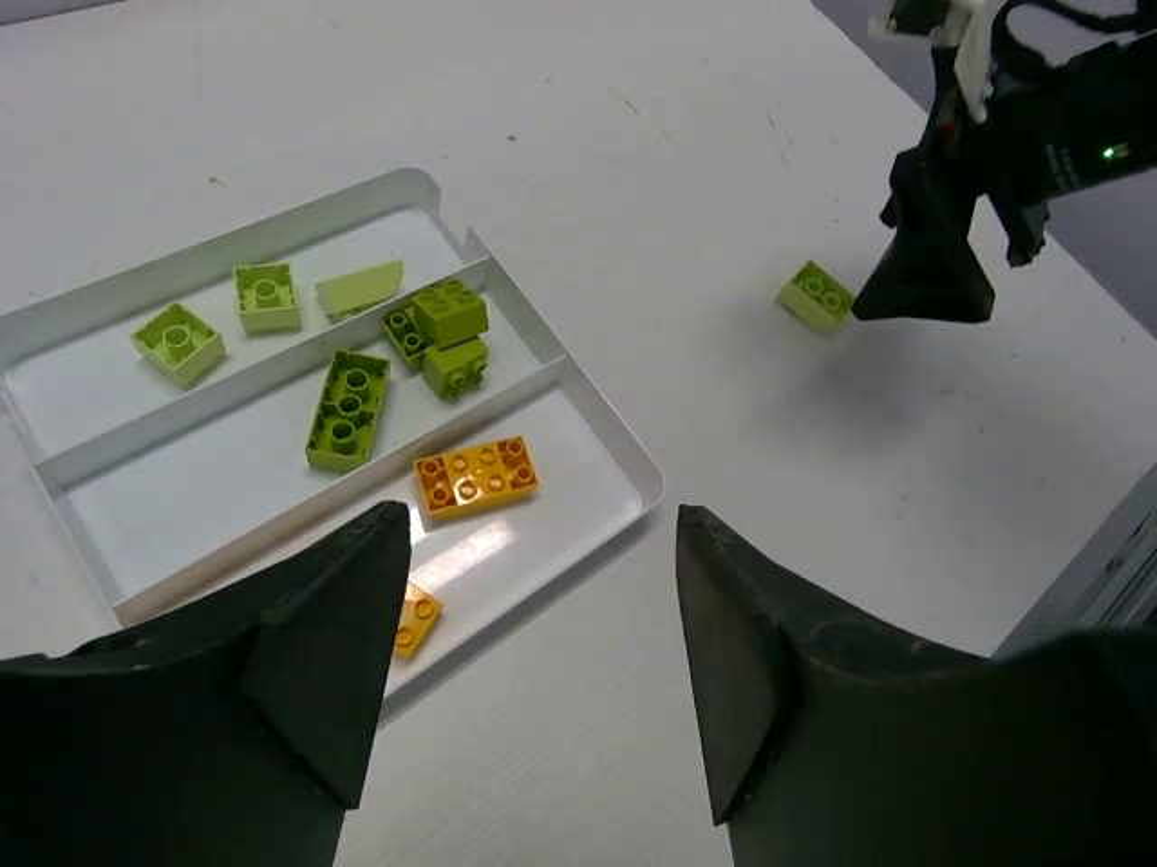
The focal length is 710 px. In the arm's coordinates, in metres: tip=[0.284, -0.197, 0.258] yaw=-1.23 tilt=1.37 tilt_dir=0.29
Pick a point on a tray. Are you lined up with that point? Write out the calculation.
Tray: at (199, 515)
Going straight down, the gripper lands at: (439, 686)
Offset right in the picture ≈ -0.130 m
Offset up in the picture ≈ 0.078 m
Picture right, in the arm's axes = (cos(yaw), sin(yaw)) = (cos(-1.23), sin(-1.23)) = (0.334, -0.942)
Picture up, in the arm's axes = (-sin(yaw), cos(yaw)) = (0.942, 0.334)
Move = offset right × picture right + offset up × picture up = -0.130 × (0.334, -0.942) + 0.078 × (0.942, 0.334) = (0.030, 0.149) m
Goal = tip + move = (0.284, -0.197) + (0.030, 0.149) = (0.314, -0.048) m
Distance to move = √(0.030² + 0.149²) = 0.152 m
Lined up (within 0.02 m)? 0.152 ≥ 0.02, so no
